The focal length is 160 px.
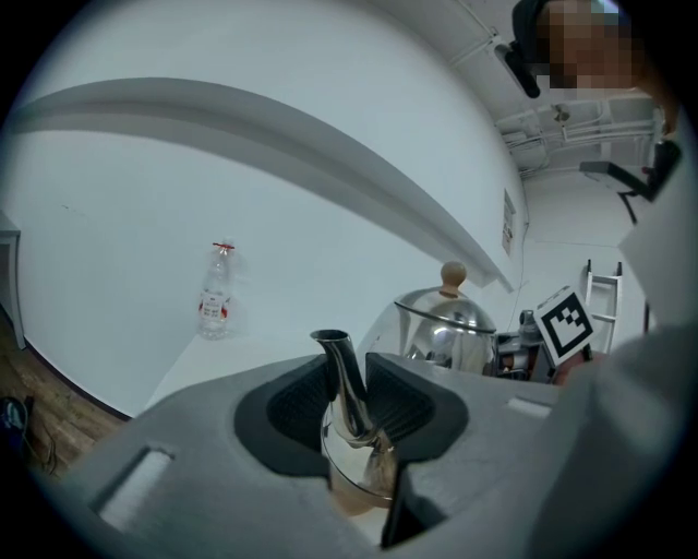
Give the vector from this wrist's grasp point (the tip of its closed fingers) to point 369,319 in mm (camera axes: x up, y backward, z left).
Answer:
(-108, -527, -72)

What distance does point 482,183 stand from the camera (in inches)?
22.84

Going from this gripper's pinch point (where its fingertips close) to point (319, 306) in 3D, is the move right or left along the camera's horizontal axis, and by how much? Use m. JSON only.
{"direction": "left", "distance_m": 0.109}

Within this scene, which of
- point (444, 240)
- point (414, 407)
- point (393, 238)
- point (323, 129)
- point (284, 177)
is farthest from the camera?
point (444, 240)

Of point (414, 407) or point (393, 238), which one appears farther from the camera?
point (393, 238)

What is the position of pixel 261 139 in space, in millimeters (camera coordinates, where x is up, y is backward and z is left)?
(409, -362, 257)

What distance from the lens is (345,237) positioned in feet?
1.747

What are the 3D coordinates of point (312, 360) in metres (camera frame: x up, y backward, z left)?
(-0.053, -0.099, 0.024)

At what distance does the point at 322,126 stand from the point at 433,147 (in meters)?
0.359

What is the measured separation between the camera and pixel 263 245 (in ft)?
1.433

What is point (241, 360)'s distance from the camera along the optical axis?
35.7 centimetres

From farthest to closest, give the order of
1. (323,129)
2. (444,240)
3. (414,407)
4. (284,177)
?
(444,240) → (284,177) → (323,129) → (414,407)

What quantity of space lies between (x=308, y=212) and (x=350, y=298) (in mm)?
323

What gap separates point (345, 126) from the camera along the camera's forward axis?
33.5cm

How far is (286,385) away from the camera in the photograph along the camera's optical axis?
0.068 metres

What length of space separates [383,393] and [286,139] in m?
0.614

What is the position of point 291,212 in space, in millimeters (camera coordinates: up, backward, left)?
(195, -450, 168)

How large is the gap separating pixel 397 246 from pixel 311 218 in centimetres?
34.3

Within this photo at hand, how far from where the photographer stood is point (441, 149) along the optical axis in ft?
1.434

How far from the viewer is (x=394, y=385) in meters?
0.080

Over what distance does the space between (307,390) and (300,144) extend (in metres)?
0.590

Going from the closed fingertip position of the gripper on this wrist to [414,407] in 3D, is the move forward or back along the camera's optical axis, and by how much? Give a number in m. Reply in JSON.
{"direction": "back", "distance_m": 0.045}

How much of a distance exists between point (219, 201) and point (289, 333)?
0.448m

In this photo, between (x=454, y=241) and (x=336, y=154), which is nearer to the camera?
(x=336, y=154)

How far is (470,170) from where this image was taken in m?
0.525

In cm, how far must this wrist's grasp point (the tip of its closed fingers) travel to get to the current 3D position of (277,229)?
44.3

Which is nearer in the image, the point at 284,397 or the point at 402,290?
the point at 284,397
